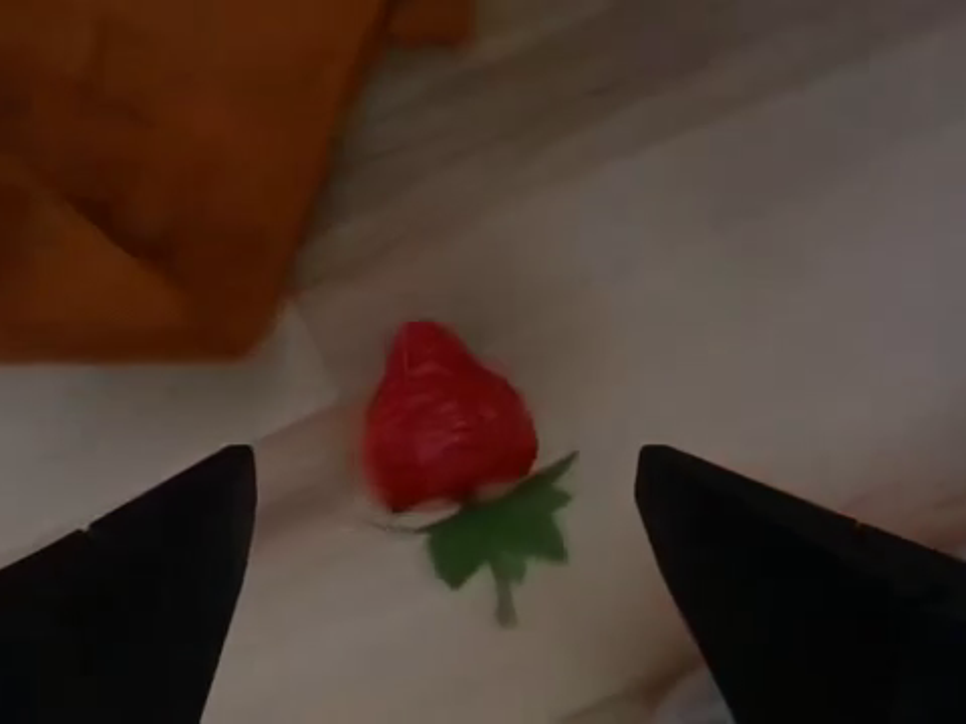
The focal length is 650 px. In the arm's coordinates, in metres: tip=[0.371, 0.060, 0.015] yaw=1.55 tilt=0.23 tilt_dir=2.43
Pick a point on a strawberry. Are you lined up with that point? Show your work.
Strawberry: pixel (443, 421)
Spot straight below the gripper: (451, 480)
Error right in the image ~ -0.001 m
Error up in the image ~ 0.010 m
Image right, in the arm's axes = (cos(yaw), sin(yaw)) = (cos(1.55), sin(1.55)) = (0.021, 1.000)
Image up, in the arm's axes = (-sin(yaw), cos(yaw)) = (-1.000, 0.021)
Move = error right * image right + error up * image up = -0.001 * (0.021, 1.000) + 0.010 * (-1.000, 0.021) = (-0.010, -0.001) m
Goal = tip + move = (0.371, 0.060) + (-0.010, -0.001) = (0.361, 0.059) m
Distance to move = sqrt((-0.010)**2 + (-0.001)**2) = 0.010 m
Lined up (within 0.02 m)? 0.010 < 0.02, so yes
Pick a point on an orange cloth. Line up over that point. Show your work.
Orange cloth: pixel (45, 171)
Spot straight below the gripper: (451, 480)
Error right in the image ~ -0.065 m
Error up in the image ~ 0.051 m
Image right, in the arm's axes = (cos(yaw), sin(yaw)) = (cos(1.55), sin(1.55)) = (0.021, 1.000)
Image up, in the arm's axes = (-sin(yaw), cos(yaw)) = (-1.000, 0.021)
Move = error right * image right + error up * image up = -0.065 * (0.021, 1.000) + 0.051 * (-1.000, 0.021) = (-0.052, -0.064) m
Goal = tip + move = (0.371, 0.060) + (-0.052, -0.064) = (0.319, -0.004) m
Distance to move = sqrt((-0.052)**2 + (-0.064)**2) = 0.082 m
Lined up before moving (within 0.02 m)? 0.082 >= 0.02, so no
